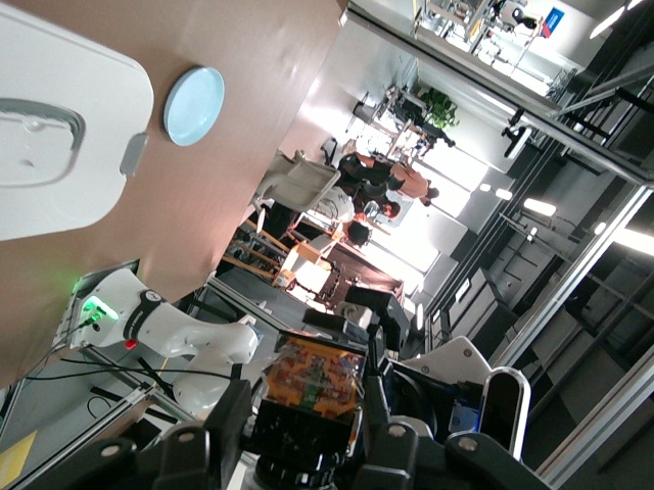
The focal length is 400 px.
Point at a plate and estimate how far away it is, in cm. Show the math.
Location: (194, 104)
Endpoints: (175, 142), (211, 69)
Apparent size = sqrt((211 - 175)^2 + (142 - 69)^2) = 81 px
True size: about 18.0 cm
Depth = focal length * true size / apparent size = 400 * 18.0 / 81 = 88.9 cm
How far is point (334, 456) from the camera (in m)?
0.137
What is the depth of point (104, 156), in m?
0.520
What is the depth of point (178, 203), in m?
1.112
